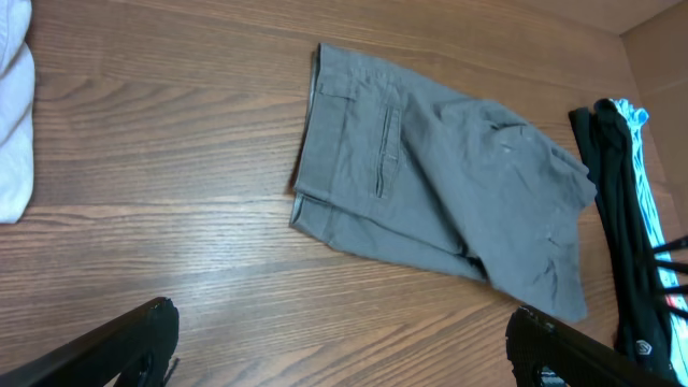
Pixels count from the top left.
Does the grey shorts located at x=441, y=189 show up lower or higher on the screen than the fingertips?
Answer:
In the picture, the grey shorts located at x=441, y=189 appears higher than the fingertips.
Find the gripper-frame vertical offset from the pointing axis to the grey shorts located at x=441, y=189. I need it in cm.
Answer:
You'd move 12.8cm down.
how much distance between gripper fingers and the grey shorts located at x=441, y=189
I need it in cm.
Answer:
Estimated at 39.7cm.
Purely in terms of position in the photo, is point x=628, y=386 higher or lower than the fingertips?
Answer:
Point x=628, y=386 is lower in the photo.
